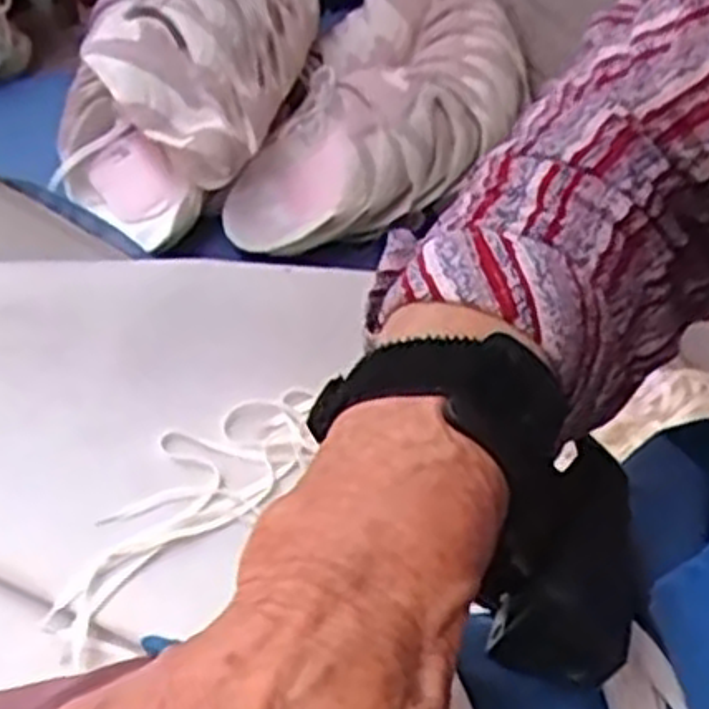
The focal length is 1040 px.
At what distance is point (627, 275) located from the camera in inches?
11.94

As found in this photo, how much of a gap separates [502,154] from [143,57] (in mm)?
873

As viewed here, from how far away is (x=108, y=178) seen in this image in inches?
48.36

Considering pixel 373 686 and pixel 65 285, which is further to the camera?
pixel 65 285

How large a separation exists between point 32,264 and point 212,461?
280 millimetres

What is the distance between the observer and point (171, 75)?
111.3cm

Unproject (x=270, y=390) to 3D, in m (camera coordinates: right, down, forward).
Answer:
(-0.078, 0.033, 0.968)

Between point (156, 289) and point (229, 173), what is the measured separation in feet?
0.709

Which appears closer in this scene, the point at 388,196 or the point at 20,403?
the point at 20,403

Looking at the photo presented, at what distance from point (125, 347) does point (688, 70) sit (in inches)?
28.30

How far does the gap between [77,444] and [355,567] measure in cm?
72.9

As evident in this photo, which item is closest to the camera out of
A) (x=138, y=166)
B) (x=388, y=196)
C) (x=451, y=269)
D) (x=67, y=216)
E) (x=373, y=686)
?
(x=373, y=686)

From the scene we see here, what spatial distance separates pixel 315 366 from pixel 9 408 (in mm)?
277

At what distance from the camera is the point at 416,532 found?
0.233m

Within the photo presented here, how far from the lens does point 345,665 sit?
8.31 inches

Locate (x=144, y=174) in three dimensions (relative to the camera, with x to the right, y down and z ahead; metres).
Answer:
(-0.251, -0.215, 1.252)

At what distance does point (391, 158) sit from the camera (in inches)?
43.64

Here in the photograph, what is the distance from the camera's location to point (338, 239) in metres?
1.119

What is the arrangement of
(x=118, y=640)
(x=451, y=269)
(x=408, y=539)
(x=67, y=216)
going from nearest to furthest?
(x=408, y=539) < (x=451, y=269) < (x=118, y=640) < (x=67, y=216)

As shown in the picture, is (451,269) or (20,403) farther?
(20,403)

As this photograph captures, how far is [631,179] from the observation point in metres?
0.306

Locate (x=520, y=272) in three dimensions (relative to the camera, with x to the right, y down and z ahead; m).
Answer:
(0.045, -0.022, 0.283)

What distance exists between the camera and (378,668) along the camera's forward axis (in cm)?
21.4
